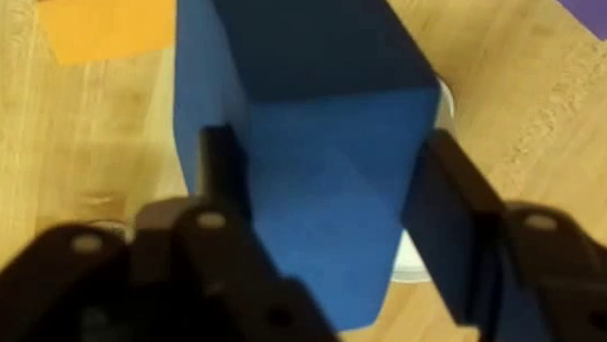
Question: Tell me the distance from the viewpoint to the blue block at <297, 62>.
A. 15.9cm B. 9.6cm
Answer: A

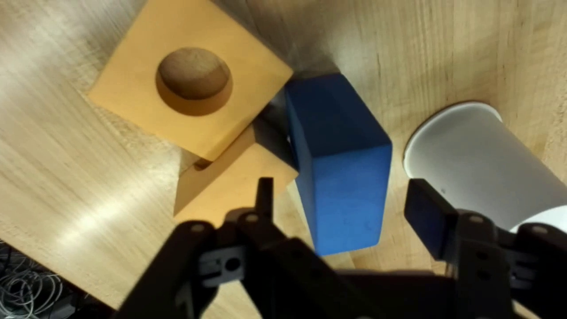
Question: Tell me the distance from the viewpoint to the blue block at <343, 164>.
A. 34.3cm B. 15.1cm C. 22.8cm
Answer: B

